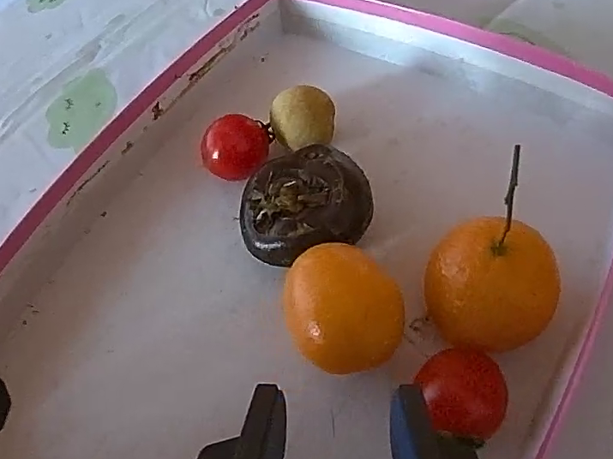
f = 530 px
Prompt: In the wrist camera image, does the orange located at (340, 305) need to be moved right or left to be at the tomato located at (236, 142)?
A: right B: left
Response: B

Prompt: Is the orange located at (340, 305) narrow enough to grasp if the fingers open to 2.1 centimetres?
A: No B: Yes
Response: A

Prompt: To place the orange located at (340, 305) at the small tan round fruit located at (303, 111), would a person move it down or up in the picture?
A: down B: up
Response: B

Prompt: To get the tomato located at (236, 142) onto the orange located at (340, 305), is the required image direction down or up?
A: up B: down
Response: B

